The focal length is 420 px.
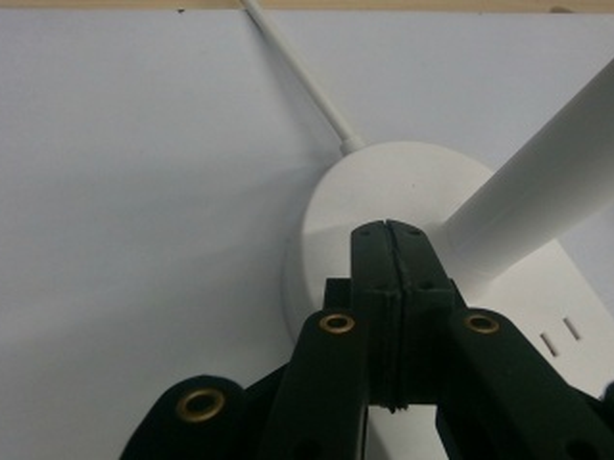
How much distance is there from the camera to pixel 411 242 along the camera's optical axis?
0.300 feet

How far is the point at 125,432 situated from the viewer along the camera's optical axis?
11.9 centimetres

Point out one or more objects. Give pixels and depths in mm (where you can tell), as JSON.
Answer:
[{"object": "thin white cord", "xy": [304, 81]}, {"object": "stem", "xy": [601, 135], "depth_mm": 72}]

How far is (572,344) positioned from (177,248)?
0.135 meters

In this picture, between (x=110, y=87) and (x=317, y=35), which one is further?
(x=317, y=35)

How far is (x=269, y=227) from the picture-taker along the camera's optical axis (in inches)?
6.21

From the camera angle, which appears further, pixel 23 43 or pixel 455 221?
pixel 23 43

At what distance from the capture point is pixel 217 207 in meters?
0.157

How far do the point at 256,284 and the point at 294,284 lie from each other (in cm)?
2.2

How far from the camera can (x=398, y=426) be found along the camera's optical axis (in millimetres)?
90

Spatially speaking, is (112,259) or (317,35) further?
(317,35)

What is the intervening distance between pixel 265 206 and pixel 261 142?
0.031 meters

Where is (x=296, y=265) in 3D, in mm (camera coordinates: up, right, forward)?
(-11, -3, 125)

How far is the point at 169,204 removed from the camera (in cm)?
15.3

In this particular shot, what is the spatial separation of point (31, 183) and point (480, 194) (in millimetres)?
142

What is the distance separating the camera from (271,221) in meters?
0.159

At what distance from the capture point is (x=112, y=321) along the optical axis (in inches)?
5.17

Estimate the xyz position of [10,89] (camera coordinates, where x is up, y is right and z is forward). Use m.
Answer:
(0.051, -0.106, 0.160)
